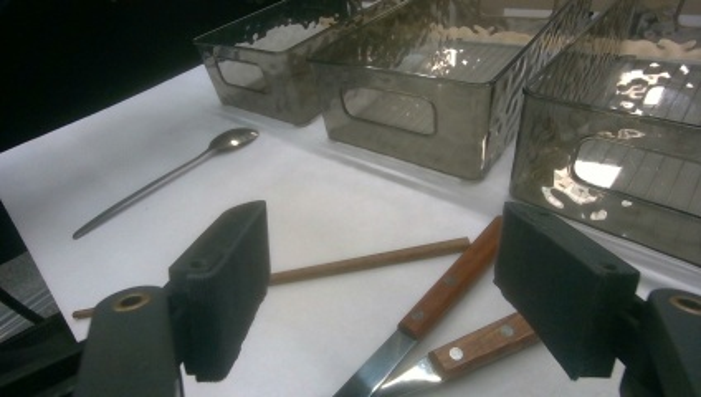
**Estimate the distance between the camera and the wooden-handled knife at pixel (450, 280).
A) 4.1 in
B) 13.8 in
C) 25.3 in
D) 7.5 in**
D

**I want the one farther from the camera, the surface at (351, 156) or the surface at (452, 133).
A) the surface at (452, 133)
B) the surface at (351, 156)**
B

**Depth to the surface at (182, 176), please.
A) 5.8 in
B) 8.7 in
C) 19.8 in
D) 13.2 in**
D

**How far does the camera sit from the surface at (501, 331)?
A) 6.5 in
B) 10.6 in**
A

**Check whether the distance from the camera to the surface at (248, 60) exceeds 8 in.
A) No
B) Yes**
B

**Tell me which of the surface at (90, 295) and the surface at (192, 321) is more distant from the lens.
A) the surface at (192, 321)
B) the surface at (90, 295)**
B

**Tell me the distance between the surface at (351, 156) and the surface at (192, 321).
A) 19.0 in
B) 10.1 in
C) 35.7 in**
B

